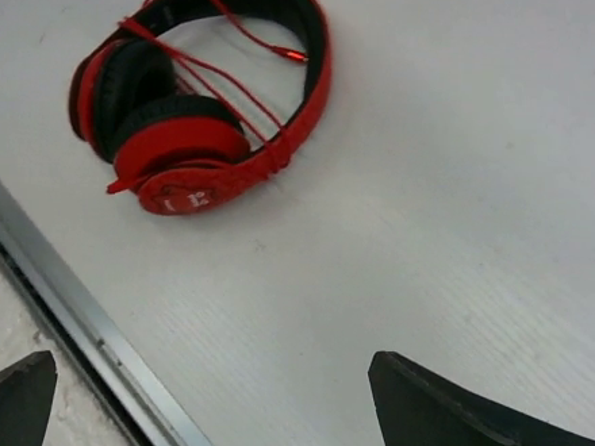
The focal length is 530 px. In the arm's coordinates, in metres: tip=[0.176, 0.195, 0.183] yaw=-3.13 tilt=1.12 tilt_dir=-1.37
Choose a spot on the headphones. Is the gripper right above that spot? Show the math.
Headphones: at (187, 162)
Spot straight below the gripper: (333, 376)
Offset right in the image ≈ -0.067 m
Offset up in the image ≈ 0.124 m
Image right, in the arm's axes = (cos(yaw), sin(yaw)) = (cos(-3.13), sin(-3.13)) = (-1.000, -0.012)
Image up, in the arm's axes = (-sin(yaw), cos(yaw)) = (0.012, -1.000)
Move = offset right · image right + offset up · image up = -0.067 · (-1.000, -0.012) + 0.124 · (0.012, -1.000) = (0.068, -0.123) m
New position = tip + move = (0.176, 0.195) + (0.068, -0.123) = (0.244, 0.072) m
Length of the move = √(0.068² + (-0.123)²) = 0.141 m
Lined up (within 0.02 m)? 0.141 ≥ 0.02, so no
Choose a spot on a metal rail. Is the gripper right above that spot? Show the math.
Metal rail: at (119, 387)
Spot straight below the gripper: (333, 376)
Offset right in the image ≈ -0.151 m
Offset up in the image ≈ -0.004 m
Image right, in the arm's axes = (cos(yaw), sin(yaw)) = (cos(-3.13), sin(-3.13)) = (-1.000, -0.012)
Image up, in the arm's axes = (-sin(yaw), cos(yaw)) = (0.012, -1.000)
Move = offset right · image right + offset up · image up = -0.151 · (-1.000, -0.012) + (-0.004) · (0.012, -1.000) = (0.151, 0.006) m
New position = tip + move = (0.176, 0.195) + (0.151, 0.006) = (0.327, 0.201) m
Length of the move = √(0.151² + 0.006²) = 0.151 m
Lined up (within 0.02 m)? 0.151 ≥ 0.02, so no
